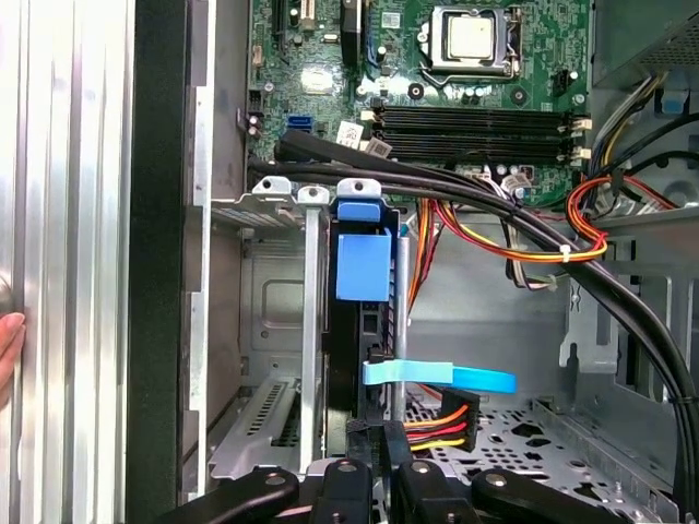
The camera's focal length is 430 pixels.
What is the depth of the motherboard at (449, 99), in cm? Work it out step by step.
Actual size ~ 24.2 cm
Opposite edges: (249, 95), (586, 103)
Size in the image = sqrt((586 - 249)**2 + (103 - 95)**2) = 337 px
Depth = focal length * actual size / size in the image = 430 * 24.2 / 337 = 30.9 cm
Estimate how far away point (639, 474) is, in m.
0.213
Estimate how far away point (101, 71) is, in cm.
32.3
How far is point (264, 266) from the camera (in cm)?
32.3
